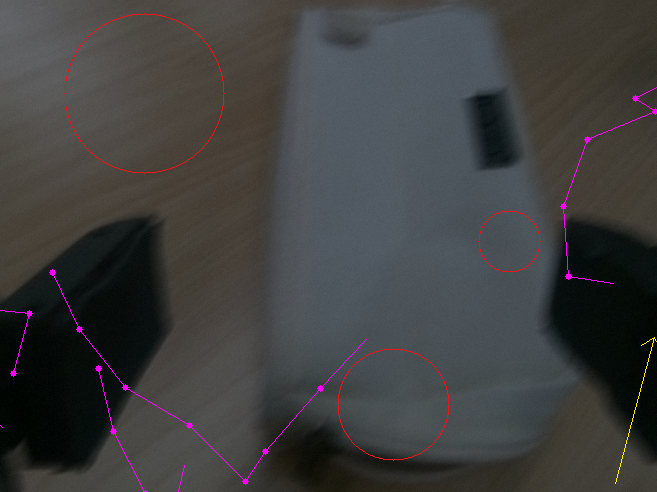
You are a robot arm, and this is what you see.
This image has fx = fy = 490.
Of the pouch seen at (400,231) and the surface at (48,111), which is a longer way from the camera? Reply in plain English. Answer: Between the pouch seen at (400,231) and the surface at (48,111), the object deeper in the scene is the surface at (48,111).
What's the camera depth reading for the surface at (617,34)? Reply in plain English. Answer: In camera coordinates, the surface at (617,34) has a depth of 13.5 inches.
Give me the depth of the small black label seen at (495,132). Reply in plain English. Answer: The small black label seen at (495,132) is at a depth of 7.6 inches.
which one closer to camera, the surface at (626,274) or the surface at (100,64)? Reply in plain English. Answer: From the camera's viewpoint, the closer of the surface at (626,274) and the surface at (100,64) is the surface at (626,274).
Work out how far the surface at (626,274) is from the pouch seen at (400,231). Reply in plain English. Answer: As the crow flies, the surface at (626,274) to the pouch seen at (400,231) is 3.7 inches.
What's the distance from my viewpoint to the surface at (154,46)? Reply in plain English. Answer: The surface at (154,46) lies at roughly 11.3 inches from the camera.
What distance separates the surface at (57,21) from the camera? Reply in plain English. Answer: Along the camera's viewing axis, the surface at (57,21) is 11.5 inches out.
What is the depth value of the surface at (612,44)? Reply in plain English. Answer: From the viewpoint of this photo, the surface at (612,44) is 13.2 inches away.
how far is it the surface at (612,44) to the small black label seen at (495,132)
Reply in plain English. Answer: The straight-line distance between the surface at (612,44) and the small black label seen at (495,132) is 8.4 inches.
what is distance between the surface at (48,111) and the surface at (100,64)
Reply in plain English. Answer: The real-world distance between the surface at (48,111) and the surface at (100,64) is approximately 1.7 inches.
